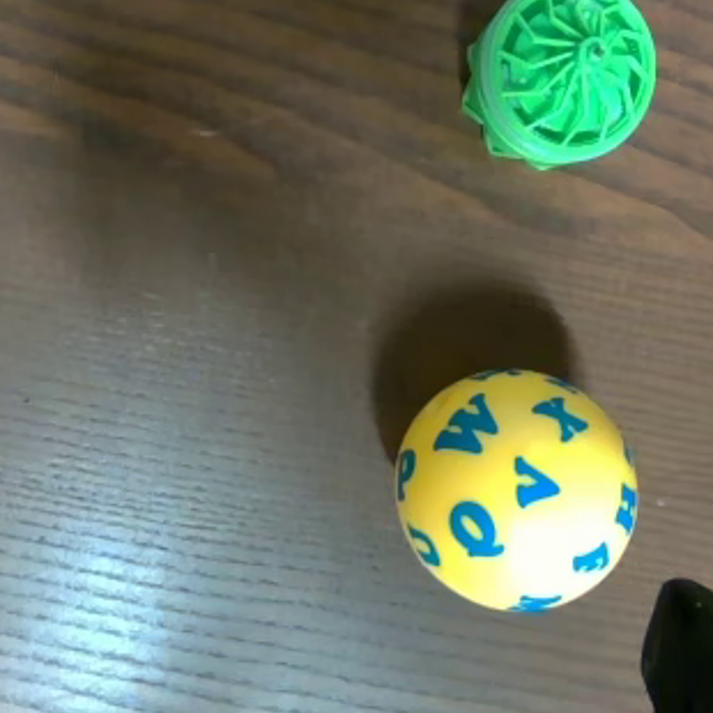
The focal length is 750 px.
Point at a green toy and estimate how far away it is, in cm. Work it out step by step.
Location: (562, 56)
Opposite edges: (496, 13), (622, 139)
Span in pixels = √((622 - 496)² + (139 - 13)²) = 178 px
Actual span ≈ 5.0 cm
Distance from the camera = focal length × actual span / span in pixels = 750 × 5.0 / 178 = 21.1 cm
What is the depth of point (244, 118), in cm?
22.6
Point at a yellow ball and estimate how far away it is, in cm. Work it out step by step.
Location: (516, 472)
Opposite edges: (428, 403), (601, 576)
Span in pixels = √((601 - 428)² + (576 - 403)²) = 245 px
Actual span ≈ 6.1 cm
Distance from the camera = focal length × actual span / span in pixels = 750 × 6.1 / 245 = 18.7 cm
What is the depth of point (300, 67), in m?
0.226
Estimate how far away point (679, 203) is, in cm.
24.3
